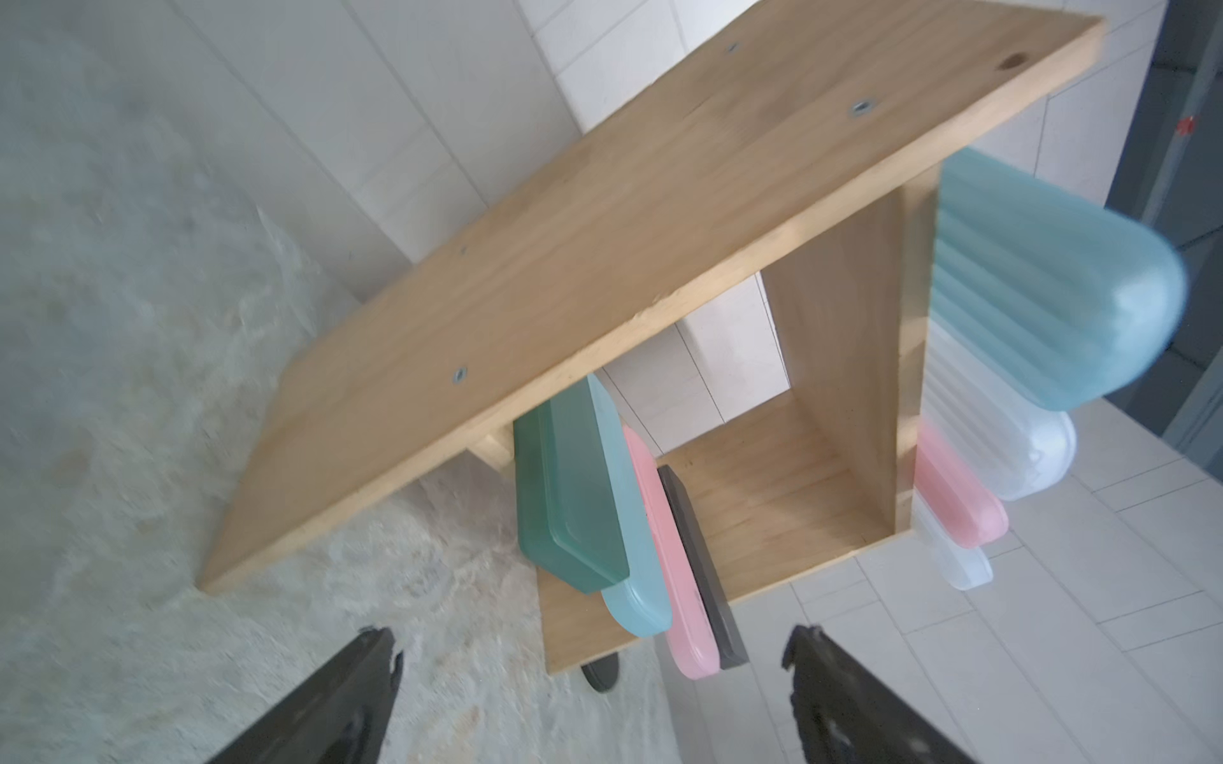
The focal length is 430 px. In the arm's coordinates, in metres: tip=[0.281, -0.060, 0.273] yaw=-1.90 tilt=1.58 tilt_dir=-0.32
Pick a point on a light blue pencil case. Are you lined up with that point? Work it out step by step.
Light blue pencil case: pixel (1059, 282)
Spot straight below the gripper: below the image
Offset right in the image ≈ 0.035 m
Offset up in the image ≈ 0.083 m
Image right, in the arm's axes = (cos(yaw), sin(yaw)) = (cos(-1.90), sin(-1.90)) = (-0.323, -0.946)
Image up, in the arm's axes = (-sin(yaw), cos(yaw)) = (0.946, -0.323)
Move = offset right × image right + offset up × image up = 0.035 × (-0.323, -0.946) + 0.083 × (0.946, -0.323) = (0.067, -0.060) m
New position = tip + move = (0.281, -0.060) + (0.067, -0.060) = (0.348, -0.120) m
Distance to move = √(0.067² + (-0.060)²) = 0.090 m
Lined up (within 0.02 m)? 0.090 ≥ 0.02, so no
